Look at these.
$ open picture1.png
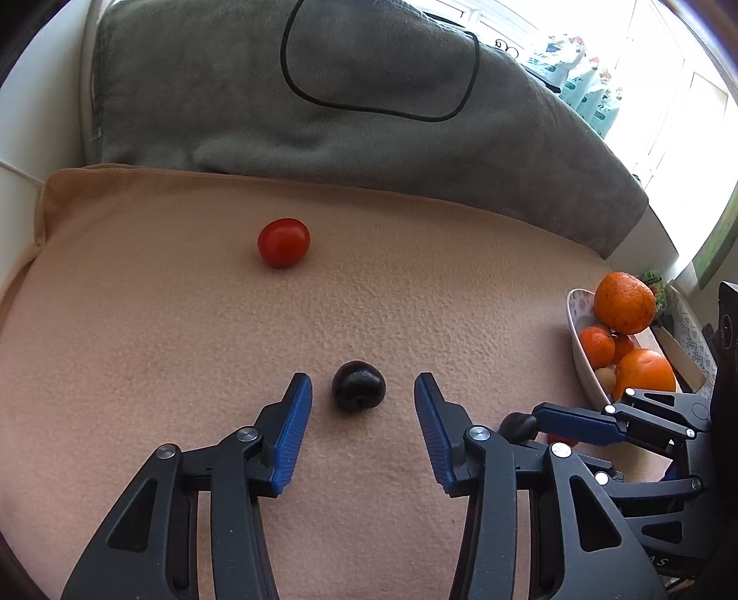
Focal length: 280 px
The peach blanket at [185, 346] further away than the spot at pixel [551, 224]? nope
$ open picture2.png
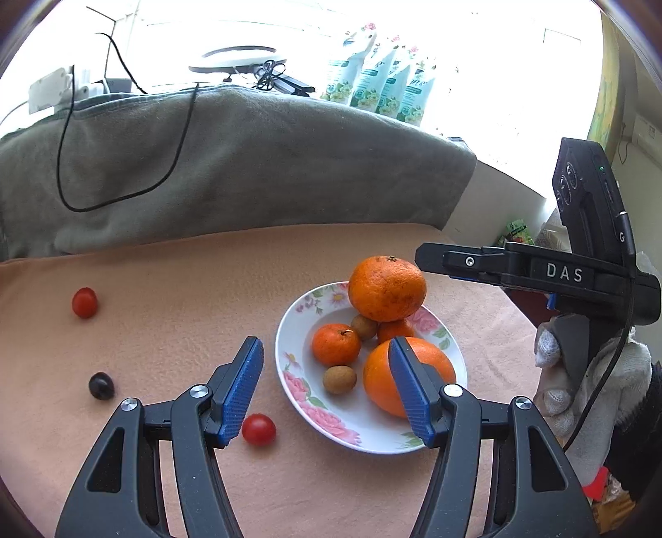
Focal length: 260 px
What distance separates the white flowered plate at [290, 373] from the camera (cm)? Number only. 18.0
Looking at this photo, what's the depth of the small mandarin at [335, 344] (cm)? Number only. 20.0
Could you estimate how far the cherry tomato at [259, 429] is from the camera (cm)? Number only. 14.8
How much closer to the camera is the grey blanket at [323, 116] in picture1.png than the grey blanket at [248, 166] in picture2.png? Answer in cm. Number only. 6.6
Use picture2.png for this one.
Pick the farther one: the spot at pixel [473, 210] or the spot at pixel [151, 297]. spot at pixel [473, 210]
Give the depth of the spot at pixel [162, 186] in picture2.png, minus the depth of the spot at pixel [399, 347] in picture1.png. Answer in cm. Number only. 6.5
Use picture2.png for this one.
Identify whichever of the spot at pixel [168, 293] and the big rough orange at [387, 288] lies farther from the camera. spot at pixel [168, 293]
